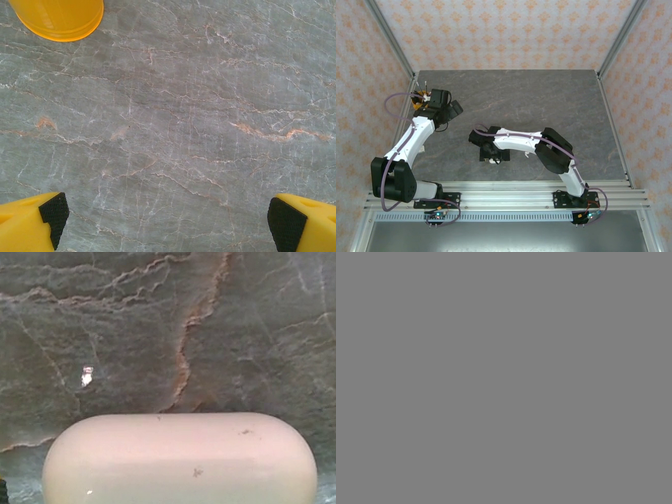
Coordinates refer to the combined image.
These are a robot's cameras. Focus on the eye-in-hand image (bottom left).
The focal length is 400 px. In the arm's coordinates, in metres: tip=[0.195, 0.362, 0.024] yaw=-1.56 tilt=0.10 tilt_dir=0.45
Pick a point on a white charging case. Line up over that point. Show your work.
White charging case: pixel (180, 493)
Spot straight below the gripper: (180, 491)
Gap right in the image ~ 0.001 m
Gap up in the image ~ 0.010 m
Image right, in the arm's axes = (cos(yaw), sin(yaw)) = (cos(-1.56), sin(-1.56)) = (0.011, -1.000)
Image up, in the arm's axes = (-sin(yaw), cos(yaw)) = (1.000, 0.011)
Move = gap right * image right + gap up * image up = 0.001 * (0.011, -1.000) + 0.010 * (1.000, 0.011) = (0.010, -0.001) m
Goal = tip + move = (0.195, 0.362) + (0.010, -0.001) = (0.205, 0.361) m
Distance to move = sqrt(0.010**2 + (-0.001)**2) = 0.010 m
Lined up before moving (within 0.02 m)? 0.010 < 0.02, so yes
